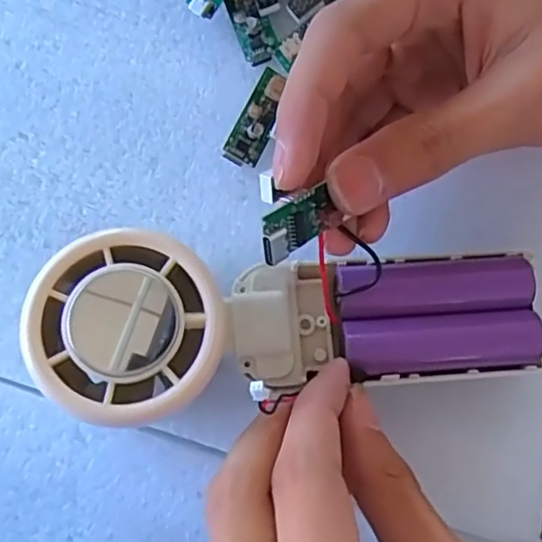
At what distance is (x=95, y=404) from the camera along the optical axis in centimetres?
17.4

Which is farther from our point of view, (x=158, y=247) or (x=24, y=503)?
(x=24, y=503)

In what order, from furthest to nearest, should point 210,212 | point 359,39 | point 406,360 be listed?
point 210,212 → point 406,360 → point 359,39

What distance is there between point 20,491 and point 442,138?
0.597 feet

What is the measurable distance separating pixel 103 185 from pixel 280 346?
0.098 metres

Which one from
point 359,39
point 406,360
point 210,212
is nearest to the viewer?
point 359,39

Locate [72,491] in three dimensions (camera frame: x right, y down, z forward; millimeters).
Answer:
(-68, 75, 225)

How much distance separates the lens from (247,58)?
9.75 inches

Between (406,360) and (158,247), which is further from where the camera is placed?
(406,360)

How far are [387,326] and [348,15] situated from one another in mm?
97

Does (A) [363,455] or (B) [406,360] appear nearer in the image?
(A) [363,455]

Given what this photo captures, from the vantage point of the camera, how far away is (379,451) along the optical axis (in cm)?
18.7

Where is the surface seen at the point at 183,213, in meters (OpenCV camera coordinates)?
(-0.033, -0.022, 0.242)

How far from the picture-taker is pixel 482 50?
0.183 meters

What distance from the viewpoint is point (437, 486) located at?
0.713 ft

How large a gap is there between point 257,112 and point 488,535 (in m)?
0.169

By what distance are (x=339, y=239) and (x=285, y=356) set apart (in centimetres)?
4.2

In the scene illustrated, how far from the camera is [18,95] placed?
25.5cm

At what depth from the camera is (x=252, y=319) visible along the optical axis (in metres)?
0.204

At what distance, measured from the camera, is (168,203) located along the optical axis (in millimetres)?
243

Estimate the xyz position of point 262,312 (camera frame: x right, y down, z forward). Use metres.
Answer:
(-0.003, 0.013, 0.205)

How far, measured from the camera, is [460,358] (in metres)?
0.208

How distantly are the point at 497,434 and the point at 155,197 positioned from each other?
0.493 ft
